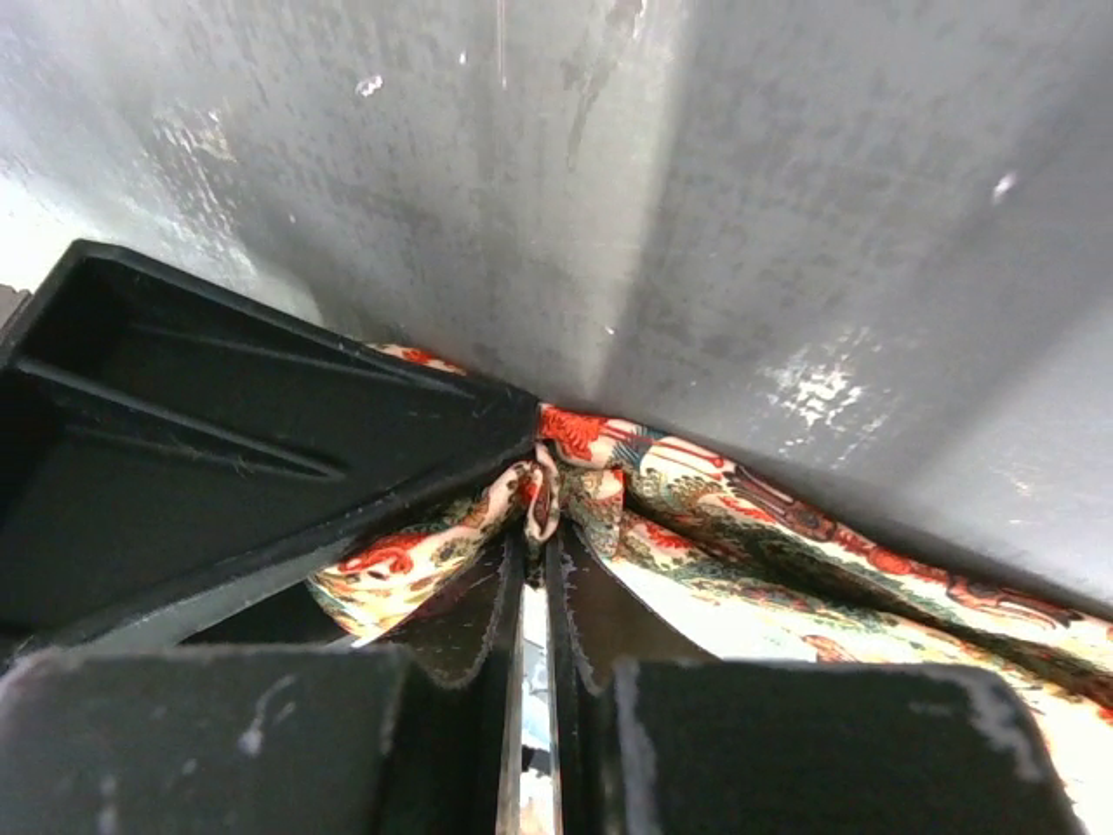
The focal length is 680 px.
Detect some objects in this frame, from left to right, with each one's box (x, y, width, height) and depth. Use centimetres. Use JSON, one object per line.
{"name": "gray metal panel", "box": [0, 0, 1113, 607], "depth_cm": 6.9}
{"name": "black plastic container", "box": [0, 242, 537, 410], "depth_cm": 10.6}

